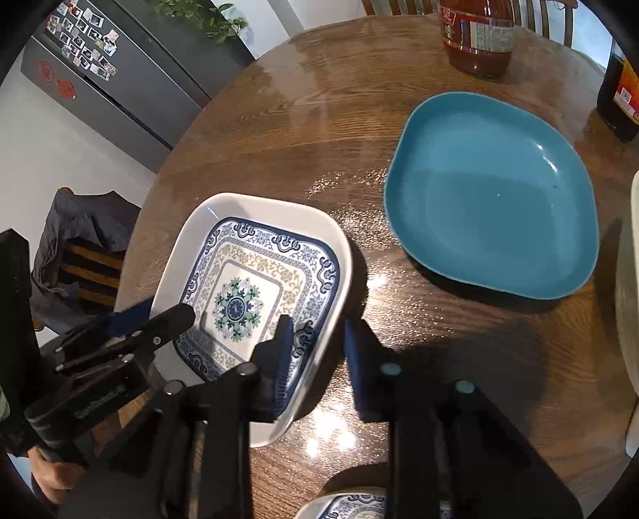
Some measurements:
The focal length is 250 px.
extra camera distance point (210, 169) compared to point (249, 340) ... 8.1 centimetres
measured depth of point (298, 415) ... 12.6 centimetres
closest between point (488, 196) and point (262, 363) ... Point (262, 363)
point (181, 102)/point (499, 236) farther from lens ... Point (181, 102)
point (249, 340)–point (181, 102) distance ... 105.8 centimetres
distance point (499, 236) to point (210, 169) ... 25.9 centimetres
